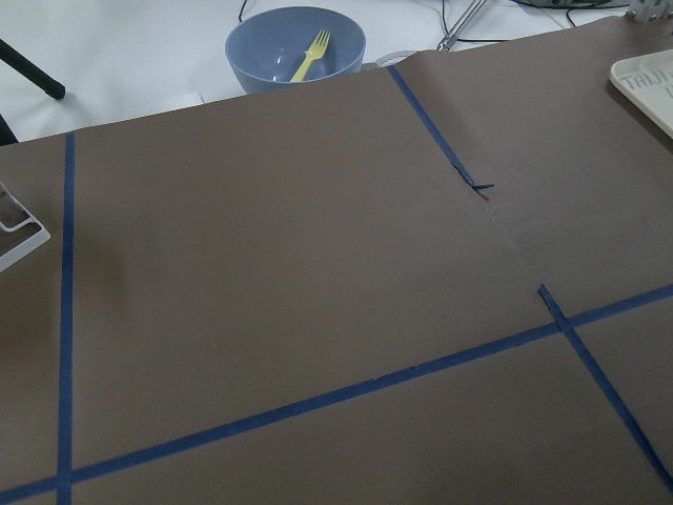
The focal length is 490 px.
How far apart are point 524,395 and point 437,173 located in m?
0.240

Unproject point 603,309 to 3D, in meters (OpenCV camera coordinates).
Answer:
(0.225, 0.046, 0.414)

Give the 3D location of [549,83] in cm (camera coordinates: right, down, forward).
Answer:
(26.0, -21.0, 59.7)

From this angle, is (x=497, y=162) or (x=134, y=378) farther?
(x=497, y=162)

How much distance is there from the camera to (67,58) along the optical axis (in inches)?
32.64

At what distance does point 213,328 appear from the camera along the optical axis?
409mm

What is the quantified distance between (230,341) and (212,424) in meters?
0.068

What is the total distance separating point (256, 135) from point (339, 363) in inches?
11.36

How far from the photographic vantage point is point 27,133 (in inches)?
28.47

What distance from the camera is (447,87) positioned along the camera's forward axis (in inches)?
23.38

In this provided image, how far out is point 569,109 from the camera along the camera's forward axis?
567 mm

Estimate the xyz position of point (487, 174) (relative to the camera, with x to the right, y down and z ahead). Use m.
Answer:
(0.156, -0.085, 0.509)

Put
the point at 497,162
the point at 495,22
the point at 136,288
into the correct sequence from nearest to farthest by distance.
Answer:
the point at 136,288
the point at 497,162
the point at 495,22

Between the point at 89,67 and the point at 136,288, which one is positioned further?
the point at 89,67

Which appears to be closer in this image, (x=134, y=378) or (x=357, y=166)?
(x=134, y=378)

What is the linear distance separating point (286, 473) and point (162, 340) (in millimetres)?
150

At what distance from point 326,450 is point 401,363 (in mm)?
88

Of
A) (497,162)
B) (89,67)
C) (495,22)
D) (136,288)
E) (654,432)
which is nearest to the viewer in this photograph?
(654,432)

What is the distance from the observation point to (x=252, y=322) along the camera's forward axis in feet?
1.351

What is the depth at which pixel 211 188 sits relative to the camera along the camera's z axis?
0.503 metres

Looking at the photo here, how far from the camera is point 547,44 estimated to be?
64.8 centimetres

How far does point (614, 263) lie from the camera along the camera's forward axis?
44.1cm

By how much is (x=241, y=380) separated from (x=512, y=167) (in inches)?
13.64
